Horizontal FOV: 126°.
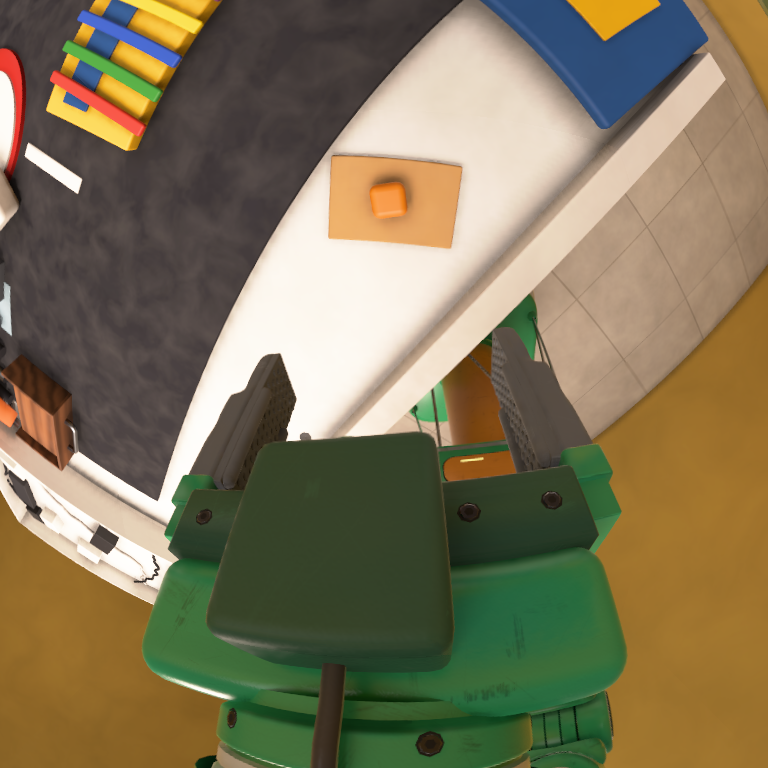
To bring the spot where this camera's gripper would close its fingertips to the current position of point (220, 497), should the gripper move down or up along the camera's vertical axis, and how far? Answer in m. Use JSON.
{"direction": "down", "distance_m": 0.036}

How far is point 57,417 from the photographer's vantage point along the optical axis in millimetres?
439

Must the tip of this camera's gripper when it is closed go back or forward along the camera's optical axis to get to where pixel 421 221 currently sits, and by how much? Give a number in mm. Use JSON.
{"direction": "forward", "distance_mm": 168}

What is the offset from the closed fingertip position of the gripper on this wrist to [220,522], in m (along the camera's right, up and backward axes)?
(-0.040, -0.040, 0.088)

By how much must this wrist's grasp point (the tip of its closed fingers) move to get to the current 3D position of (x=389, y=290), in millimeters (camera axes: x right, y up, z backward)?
(4, 96, -220)

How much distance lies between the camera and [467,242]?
0.342 m

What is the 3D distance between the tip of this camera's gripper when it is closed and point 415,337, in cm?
26.1

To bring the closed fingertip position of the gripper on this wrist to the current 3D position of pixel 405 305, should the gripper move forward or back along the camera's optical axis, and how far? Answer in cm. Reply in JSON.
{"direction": "forward", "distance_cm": 23.0}

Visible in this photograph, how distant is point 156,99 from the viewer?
0.679 feet

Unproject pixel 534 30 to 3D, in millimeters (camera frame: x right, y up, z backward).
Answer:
(131, 309, -170)

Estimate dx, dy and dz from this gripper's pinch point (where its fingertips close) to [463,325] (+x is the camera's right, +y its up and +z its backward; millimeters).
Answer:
(83, 54, -204)

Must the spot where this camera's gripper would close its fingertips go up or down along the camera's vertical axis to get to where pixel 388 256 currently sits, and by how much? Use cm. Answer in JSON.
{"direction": "up", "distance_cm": 12.8}

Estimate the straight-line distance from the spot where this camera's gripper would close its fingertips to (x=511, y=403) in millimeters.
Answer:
59

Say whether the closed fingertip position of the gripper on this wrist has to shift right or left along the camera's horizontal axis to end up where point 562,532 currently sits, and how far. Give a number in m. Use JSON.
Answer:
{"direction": "right", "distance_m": 0.033}

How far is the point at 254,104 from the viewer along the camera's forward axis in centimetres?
24.4

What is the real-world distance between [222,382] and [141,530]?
58.7 centimetres

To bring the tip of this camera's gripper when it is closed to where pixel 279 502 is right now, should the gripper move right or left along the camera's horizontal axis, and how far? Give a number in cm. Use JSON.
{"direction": "left", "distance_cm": 1.7}

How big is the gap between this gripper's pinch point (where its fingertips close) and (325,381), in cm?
30.7

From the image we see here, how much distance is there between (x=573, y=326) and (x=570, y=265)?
0.243m

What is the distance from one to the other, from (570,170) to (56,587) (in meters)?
3.158
